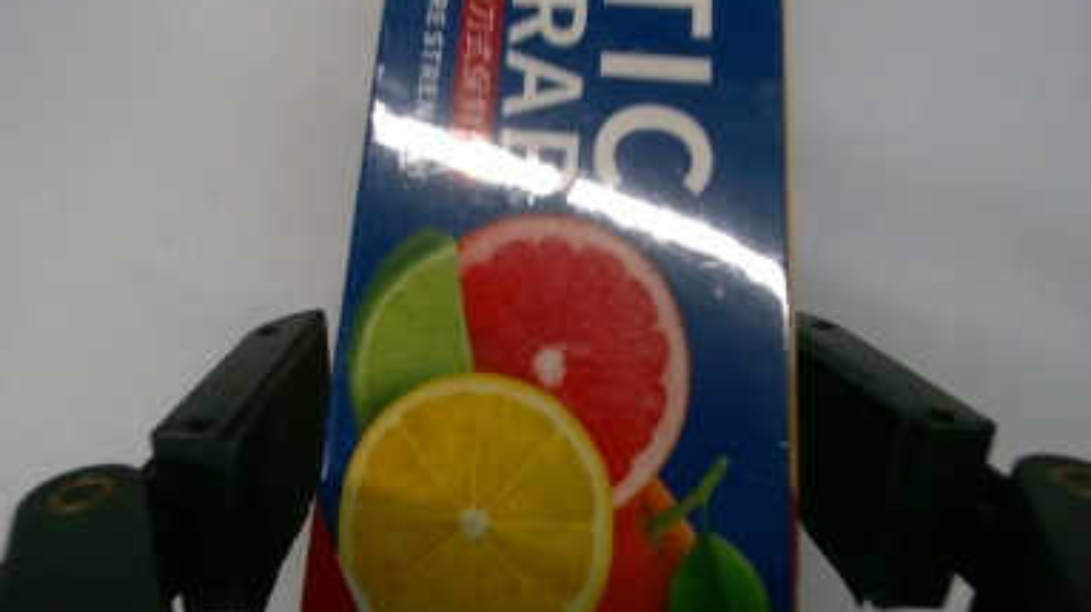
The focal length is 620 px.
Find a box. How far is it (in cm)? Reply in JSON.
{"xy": [556, 499], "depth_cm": 6.7}
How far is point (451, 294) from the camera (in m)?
0.071
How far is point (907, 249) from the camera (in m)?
0.127
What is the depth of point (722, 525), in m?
0.065
